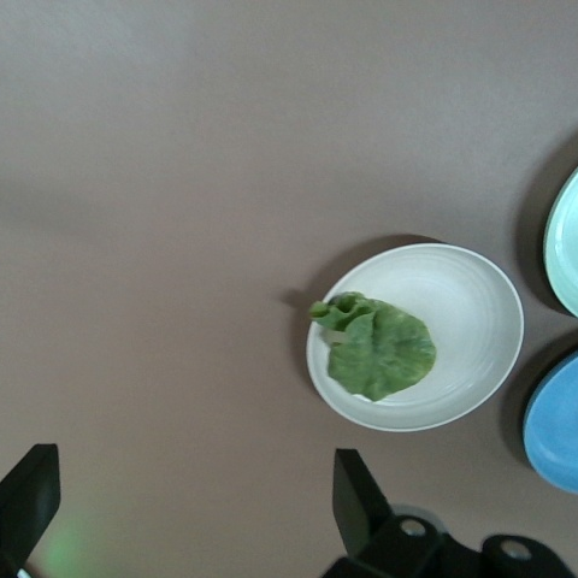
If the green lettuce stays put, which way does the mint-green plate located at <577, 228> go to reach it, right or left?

Left.

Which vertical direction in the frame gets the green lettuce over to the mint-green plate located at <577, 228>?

Up.

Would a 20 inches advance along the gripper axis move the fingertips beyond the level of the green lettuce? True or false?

True.

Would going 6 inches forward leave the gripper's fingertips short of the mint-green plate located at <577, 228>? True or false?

True.

